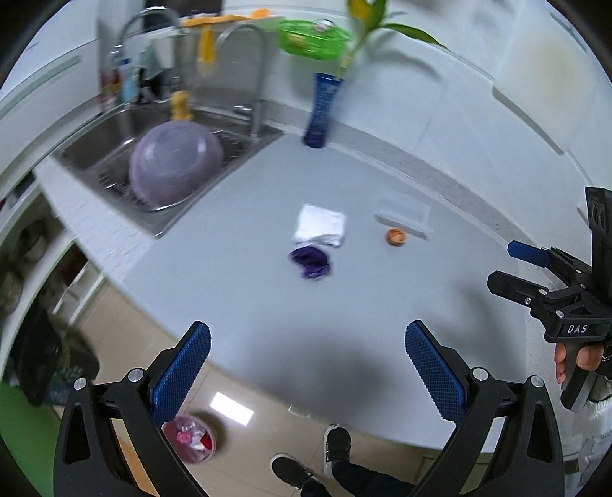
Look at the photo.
### What's the z-distance of the blue vase from the camera, in cm? Leave out the unit. Not visible? Then just say "can't see it".
43.2

